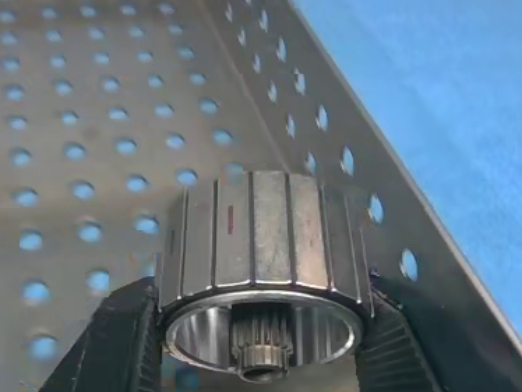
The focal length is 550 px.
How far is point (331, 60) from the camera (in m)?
0.137
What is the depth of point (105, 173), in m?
0.158
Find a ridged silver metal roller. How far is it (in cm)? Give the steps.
Pixel: (261, 261)
Edge pixels: (160, 292), (364, 260)
Apparent size = √((364 - 160)² + (292 - 260)²) = 206 px
True size ≈ 3.3 cm
Distance from the camera = focal length · true size / apparent size = 550 · 3.3 / 206 = 8.8 cm
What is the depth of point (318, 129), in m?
0.146
